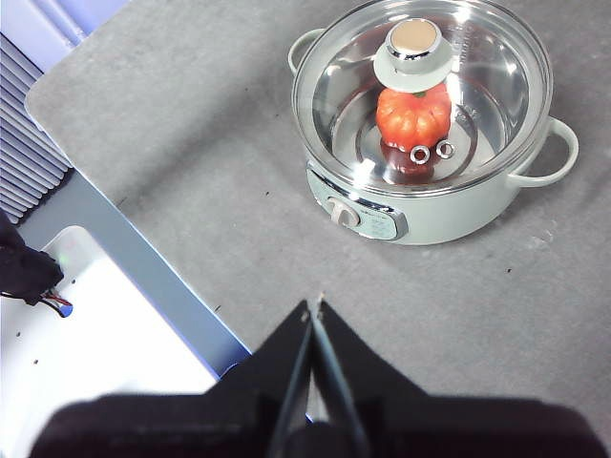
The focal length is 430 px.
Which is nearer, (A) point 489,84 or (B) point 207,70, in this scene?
(A) point 489,84

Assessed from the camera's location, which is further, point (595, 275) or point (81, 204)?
point (81, 204)

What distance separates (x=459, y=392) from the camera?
42.3 centimetres

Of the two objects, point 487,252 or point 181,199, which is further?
point 181,199

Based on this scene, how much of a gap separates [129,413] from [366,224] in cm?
38.4

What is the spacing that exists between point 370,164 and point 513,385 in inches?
10.90

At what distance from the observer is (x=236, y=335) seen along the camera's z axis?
19.32 inches

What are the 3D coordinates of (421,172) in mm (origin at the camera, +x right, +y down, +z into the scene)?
(123, -63, 489)

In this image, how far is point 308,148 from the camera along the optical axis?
0.409 m

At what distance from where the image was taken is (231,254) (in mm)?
533

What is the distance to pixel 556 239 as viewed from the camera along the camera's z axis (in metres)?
0.462

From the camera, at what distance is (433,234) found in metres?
0.432

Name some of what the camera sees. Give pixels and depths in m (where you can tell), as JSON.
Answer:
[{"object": "pumpkin", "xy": [412, 114], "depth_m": 0.432}, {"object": "lid", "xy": [421, 95]}]

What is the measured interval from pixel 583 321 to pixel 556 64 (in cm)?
32.4

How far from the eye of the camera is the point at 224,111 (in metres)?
0.625

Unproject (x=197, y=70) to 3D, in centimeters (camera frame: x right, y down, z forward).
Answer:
(-17.9, -24.4, 66.9)

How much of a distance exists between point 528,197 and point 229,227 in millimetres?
356

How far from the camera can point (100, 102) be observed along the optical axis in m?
0.680
